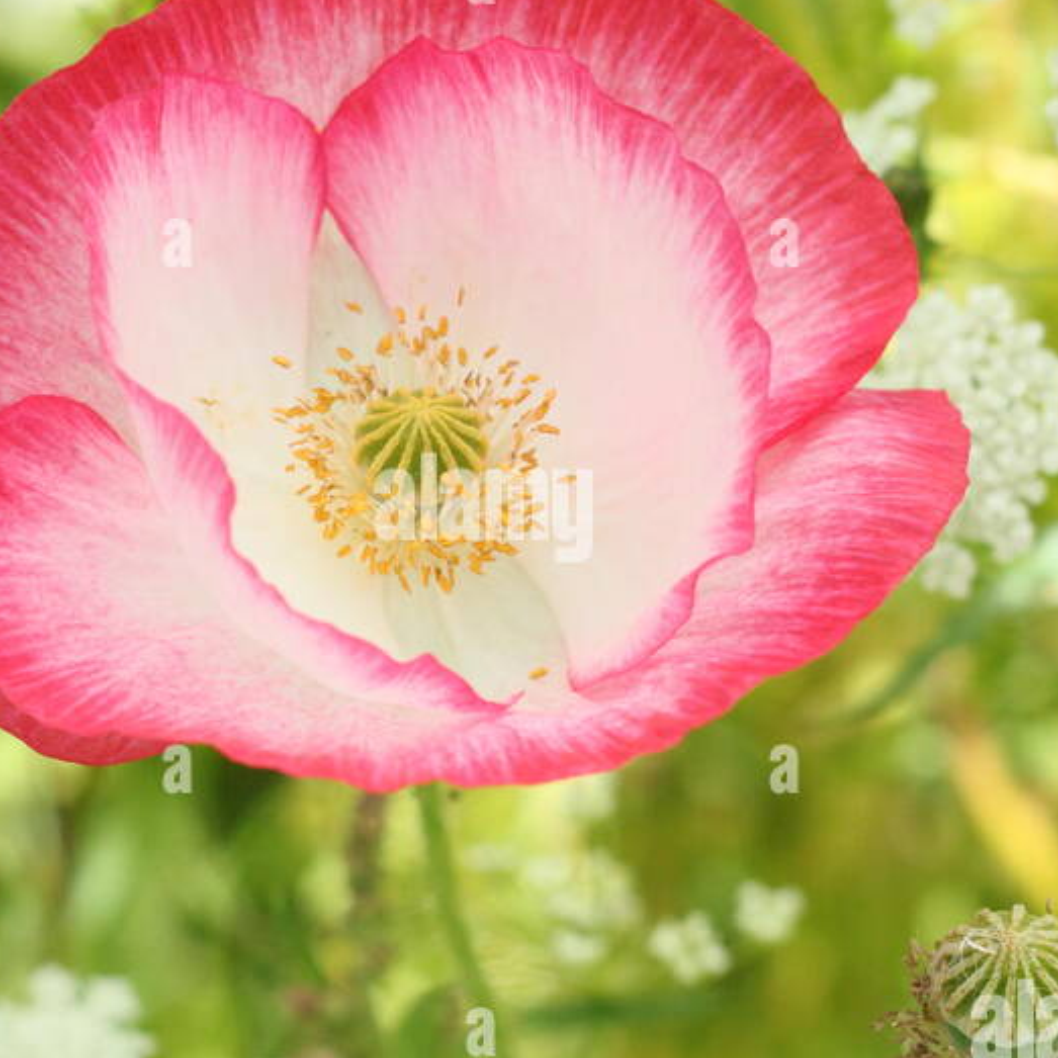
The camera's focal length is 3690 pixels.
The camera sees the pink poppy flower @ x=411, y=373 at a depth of 272 mm.
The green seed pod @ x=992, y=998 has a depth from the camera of 239 mm.
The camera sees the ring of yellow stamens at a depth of 266 mm.
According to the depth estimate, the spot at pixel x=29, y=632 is 240 mm from the camera.
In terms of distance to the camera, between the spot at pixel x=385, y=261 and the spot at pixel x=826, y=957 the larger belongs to the spot at pixel x=826, y=957.
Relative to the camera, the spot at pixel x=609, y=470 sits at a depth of 264 mm.
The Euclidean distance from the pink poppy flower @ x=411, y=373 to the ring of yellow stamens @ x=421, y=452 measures 9 mm.
